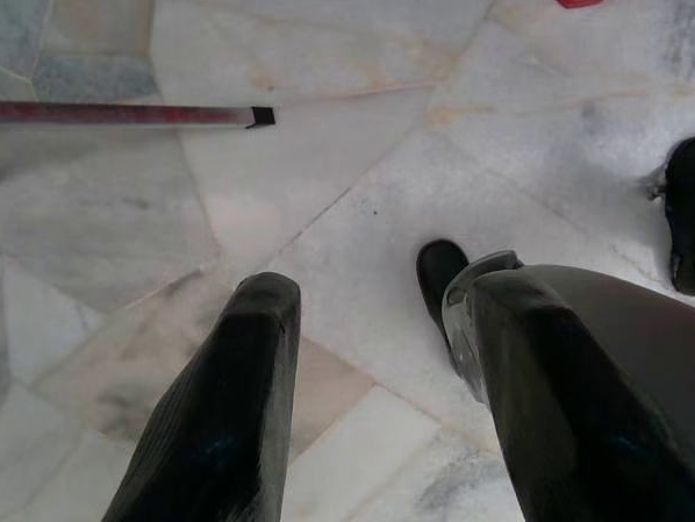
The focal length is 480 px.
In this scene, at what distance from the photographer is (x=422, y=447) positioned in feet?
2.162

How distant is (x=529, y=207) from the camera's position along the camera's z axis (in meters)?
0.602

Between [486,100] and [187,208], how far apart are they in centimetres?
41.2

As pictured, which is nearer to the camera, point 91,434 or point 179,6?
point 179,6

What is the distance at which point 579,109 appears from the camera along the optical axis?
1.905ft

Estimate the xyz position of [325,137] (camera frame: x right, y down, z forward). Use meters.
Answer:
(-0.027, -0.158, 0.607)

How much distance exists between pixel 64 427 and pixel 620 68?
916mm

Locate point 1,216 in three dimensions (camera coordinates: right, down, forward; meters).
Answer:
(-0.487, -0.062, 0.667)

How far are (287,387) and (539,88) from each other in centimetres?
60.5

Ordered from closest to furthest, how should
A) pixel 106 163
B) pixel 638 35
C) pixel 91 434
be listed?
pixel 638 35 → pixel 106 163 → pixel 91 434

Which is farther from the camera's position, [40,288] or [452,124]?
[40,288]

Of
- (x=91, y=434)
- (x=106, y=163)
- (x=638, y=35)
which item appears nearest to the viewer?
(x=638, y=35)

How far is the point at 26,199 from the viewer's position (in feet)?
2.161

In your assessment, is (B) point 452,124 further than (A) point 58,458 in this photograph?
No

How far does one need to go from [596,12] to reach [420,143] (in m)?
0.260

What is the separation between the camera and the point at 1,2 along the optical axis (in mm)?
619

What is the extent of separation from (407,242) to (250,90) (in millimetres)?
281

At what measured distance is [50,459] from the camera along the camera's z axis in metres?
0.730

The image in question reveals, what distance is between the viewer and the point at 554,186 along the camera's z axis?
59.6 centimetres

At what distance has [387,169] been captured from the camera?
1.992 feet

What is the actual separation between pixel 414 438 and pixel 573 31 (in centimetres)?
56.5

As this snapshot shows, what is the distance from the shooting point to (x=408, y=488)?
2.205 feet

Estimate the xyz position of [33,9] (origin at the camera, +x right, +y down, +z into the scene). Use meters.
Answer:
(-0.408, -0.326, 0.616)
